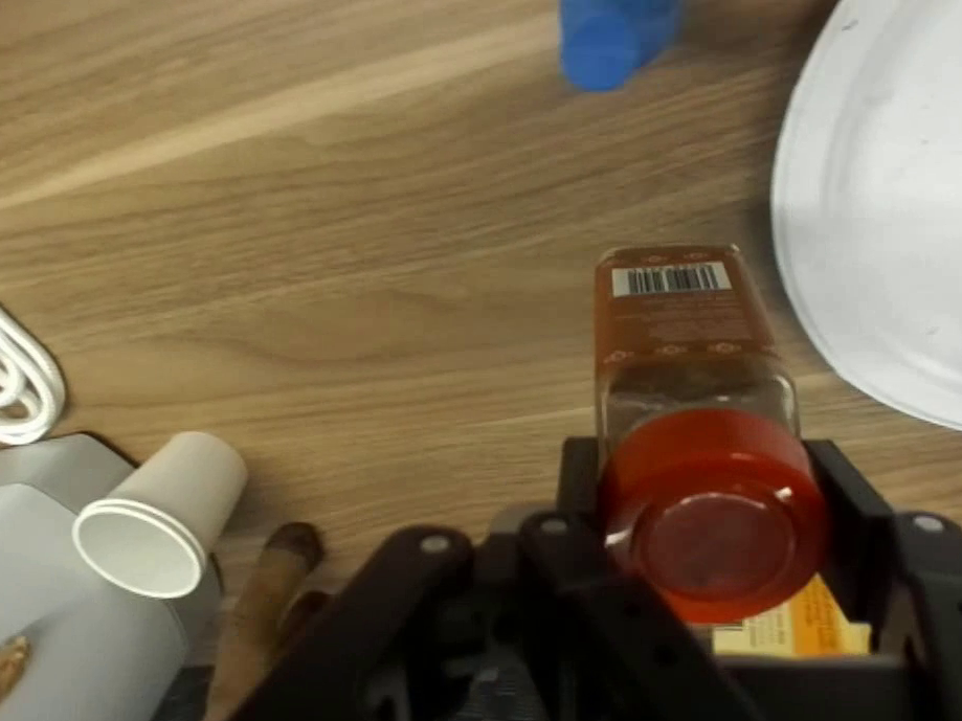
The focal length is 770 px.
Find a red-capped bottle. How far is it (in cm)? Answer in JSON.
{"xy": [703, 451], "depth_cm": 13.5}
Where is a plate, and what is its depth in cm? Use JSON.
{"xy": [944, 199], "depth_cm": 27.2}
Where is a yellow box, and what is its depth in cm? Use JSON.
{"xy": [813, 624], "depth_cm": 33.4}
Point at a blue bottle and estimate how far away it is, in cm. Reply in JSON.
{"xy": [616, 43], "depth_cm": 16.0}
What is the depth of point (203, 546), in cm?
36.9
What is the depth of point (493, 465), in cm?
38.5
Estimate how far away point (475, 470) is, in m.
0.390
